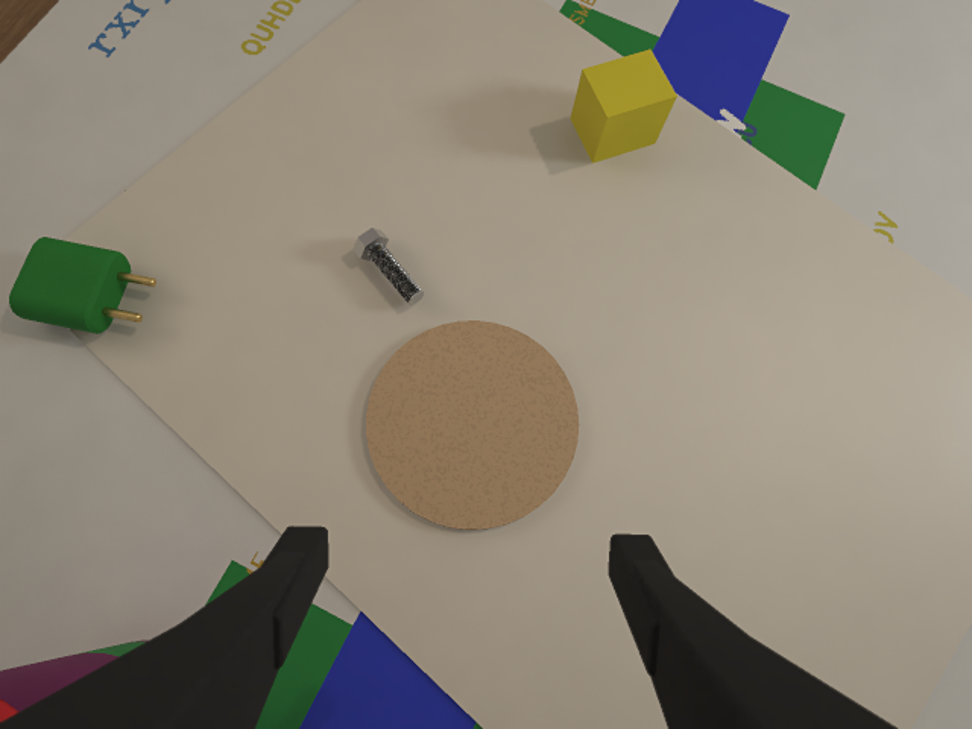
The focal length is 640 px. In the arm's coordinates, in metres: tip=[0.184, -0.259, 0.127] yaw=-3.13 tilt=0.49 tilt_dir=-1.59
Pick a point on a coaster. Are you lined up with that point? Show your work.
Coaster: pixel (473, 424)
Where the gripper would land: (464, 560)
Offset right in the image: about 0.003 m
Offset up in the image: about 0.061 m
Image right, in the arm's axes = (cos(yaw), sin(yaw)) = (cos(-3.13), sin(-3.13)) = (-1.000, -0.012)
Image up, in the arm's axes = (-sin(yaw), cos(yaw)) = (0.012, -1.000)
Move = offset right * image right + offset up * image up = 0.003 * (-1.000, -0.012) + 0.061 * (0.012, -1.000) = (-0.002, -0.061) m
Target = tip + move = (0.184, -0.259) + (-0.002, -0.061) = (0.182, -0.320) m
Distance to move = sqrt((-0.002)^2 + (-0.061)^2) = 0.061 m
Lined up (within 0.02 m)? 0.061 >= 0.02, so no
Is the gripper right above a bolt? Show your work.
Bolt: pixel (388, 263)
Where the gripper would land: (464, 560)
Offset right in the image: about -0.042 m
Offset up in the image: about 0.140 m
Image right, in the arm's axes = (cos(yaw), sin(yaw)) = (cos(-3.13), sin(-3.13)) = (-1.000, -0.012)
Image up, in the arm's axes = (-sin(yaw), cos(yaw)) = (0.012, -1.000)
Move = offset right * image right + offset up * image up = -0.042 * (-1.000, -0.012) + 0.140 * (0.012, -1.000) = (0.044, -0.139) m
Target = tip + move = (0.184, -0.259) + (0.044, -0.139) = (0.228, -0.398) m
Distance to move = sqrt(0.044^2 + (-0.139)^2) = 0.146 m
Lined up (within 0.02 m)? 0.146 >= 0.02, so no
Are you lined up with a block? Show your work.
Block: pixel (621, 105)
Where the gripper would land: (464, 560)
Offset right in the image: about 0.073 m
Offset up in the image: about 0.219 m
Image right, in the arm's axes = (cos(yaw), sin(yaw)) = (cos(-3.13), sin(-3.13)) = (-1.000, -0.012)
Image up, in the arm's axes = (-sin(yaw), cos(yaw)) = (0.012, -1.000)
Move = offset right * image right + offset up * image up = 0.073 * (-1.000, -0.012) + 0.219 * (0.012, -1.000) = (-0.070, -0.220) m
Target = tip + move = (0.184, -0.259) + (-0.070, -0.220) = (0.114, -0.479) m
Distance to move = sqrt((-0.070)^2 + (-0.220)^2) = 0.231 m
Lined up (within 0.02 m)? 0.231 >= 0.02, so no
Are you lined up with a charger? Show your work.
Charger: pixel (73, 286)
Where the gripper would land: (464, 560)
Offset right in the image: about -0.186 m
Offset up in the image: about 0.118 m
Image right, in the arm's axes = (cos(yaw), sin(yaw)) = (cos(-3.13), sin(-3.13)) = (-1.000, -0.012)
Image up, in the arm's axes = (-sin(yaw), cos(yaw)) = (0.012, -1.000)
Move = offset right * image right + offset up * image up = -0.186 * (-1.000, -0.012) + 0.118 * (0.012, -1.000) = (0.187, -0.116) m
Target = tip + move = (0.184, -0.259) + (0.187, -0.116) = (0.371, -0.375) m
Distance to move = sqrt(0.187^2 + (-0.116)^2) = 0.220 m
Lined up (within 0.02 m)? 0.220 >= 0.02, so no
